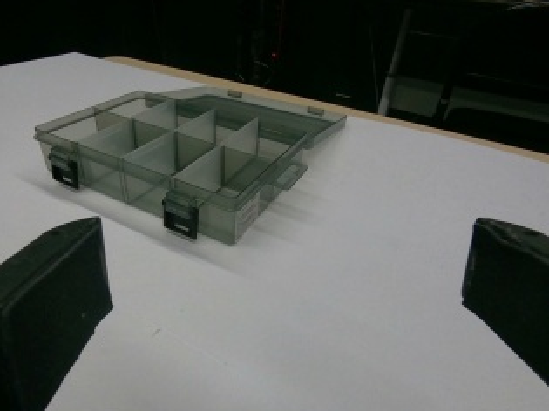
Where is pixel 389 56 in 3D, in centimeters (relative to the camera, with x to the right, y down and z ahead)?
(52.0, -67.9, 175.8)

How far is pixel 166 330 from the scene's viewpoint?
20.3cm

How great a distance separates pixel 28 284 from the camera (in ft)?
0.193

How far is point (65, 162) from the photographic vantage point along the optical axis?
0.941 feet

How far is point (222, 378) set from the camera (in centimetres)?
18.4

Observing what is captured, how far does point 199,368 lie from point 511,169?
14.95 inches

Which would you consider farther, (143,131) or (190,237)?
(143,131)

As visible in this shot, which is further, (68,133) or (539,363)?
(68,133)

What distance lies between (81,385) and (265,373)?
88 millimetres

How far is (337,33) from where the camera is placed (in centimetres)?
180.0

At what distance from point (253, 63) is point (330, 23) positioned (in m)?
0.403

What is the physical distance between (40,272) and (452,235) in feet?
0.982

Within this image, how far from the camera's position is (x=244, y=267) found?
0.251 metres

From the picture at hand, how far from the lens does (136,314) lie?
21.0 cm

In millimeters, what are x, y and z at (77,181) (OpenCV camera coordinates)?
(-159, -19, 295)

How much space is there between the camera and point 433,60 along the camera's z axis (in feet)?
5.544

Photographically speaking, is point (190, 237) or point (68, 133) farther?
point (68, 133)
